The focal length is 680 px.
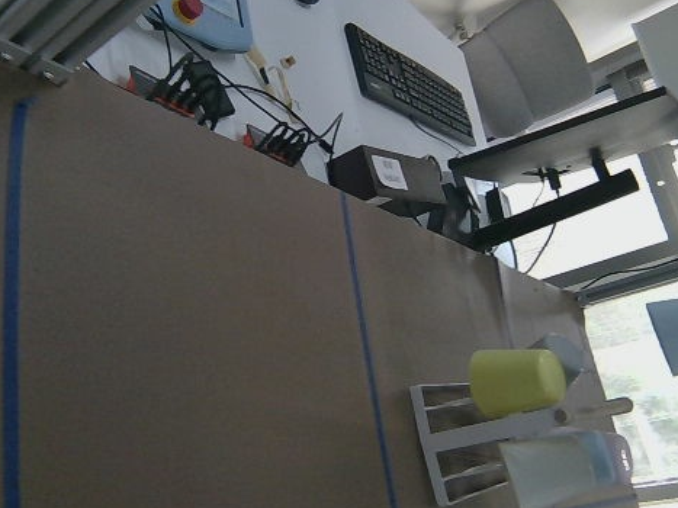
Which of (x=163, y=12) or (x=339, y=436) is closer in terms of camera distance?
(x=339, y=436)

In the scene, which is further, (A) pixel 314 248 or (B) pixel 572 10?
(B) pixel 572 10

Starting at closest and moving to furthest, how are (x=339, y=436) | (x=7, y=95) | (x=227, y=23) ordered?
(x=7, y=95), (x=339, y=436), (x=227, y=23)

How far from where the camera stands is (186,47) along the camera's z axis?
0.778 metres

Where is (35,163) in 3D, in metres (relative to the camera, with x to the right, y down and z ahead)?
(-0.221, -0.066, 0.488)

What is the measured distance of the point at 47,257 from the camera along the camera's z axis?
472mm

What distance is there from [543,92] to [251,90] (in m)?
1.759

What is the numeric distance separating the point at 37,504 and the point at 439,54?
1.384 meters

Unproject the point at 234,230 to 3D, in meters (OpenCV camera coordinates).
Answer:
(-0.099, -0.023, 0.638)

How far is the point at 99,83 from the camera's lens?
0.559 metres

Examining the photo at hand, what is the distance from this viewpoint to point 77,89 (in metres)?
0.539

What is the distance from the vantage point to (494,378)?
0.743 m

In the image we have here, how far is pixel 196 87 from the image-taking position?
2.409 feet

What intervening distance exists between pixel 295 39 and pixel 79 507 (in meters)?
0.809

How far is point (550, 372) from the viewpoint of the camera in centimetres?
73.1

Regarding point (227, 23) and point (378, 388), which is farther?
point (227, 23)

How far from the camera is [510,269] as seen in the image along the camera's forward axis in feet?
3.850

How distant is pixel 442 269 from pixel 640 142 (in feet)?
1.490

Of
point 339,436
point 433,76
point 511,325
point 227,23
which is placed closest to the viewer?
point 339,436

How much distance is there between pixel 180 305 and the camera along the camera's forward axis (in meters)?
0.555

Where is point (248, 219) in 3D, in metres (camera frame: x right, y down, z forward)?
(-0.088, -0.033, 0.660)

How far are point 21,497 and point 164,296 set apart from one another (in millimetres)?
185

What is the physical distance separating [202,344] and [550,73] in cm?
215.4
